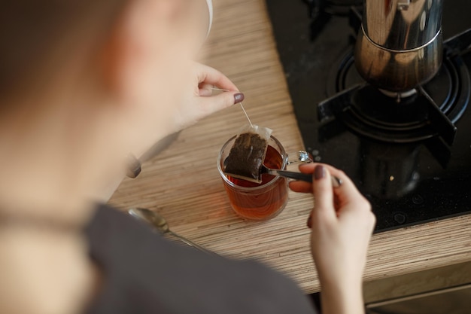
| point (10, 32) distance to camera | 61.4 cm. |
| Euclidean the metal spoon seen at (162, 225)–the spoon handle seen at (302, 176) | 19.6 cm. |
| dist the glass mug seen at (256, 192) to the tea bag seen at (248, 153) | 4.3 cm. |
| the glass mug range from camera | 90.8 cm. |
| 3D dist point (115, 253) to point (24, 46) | 19.1 cm. |
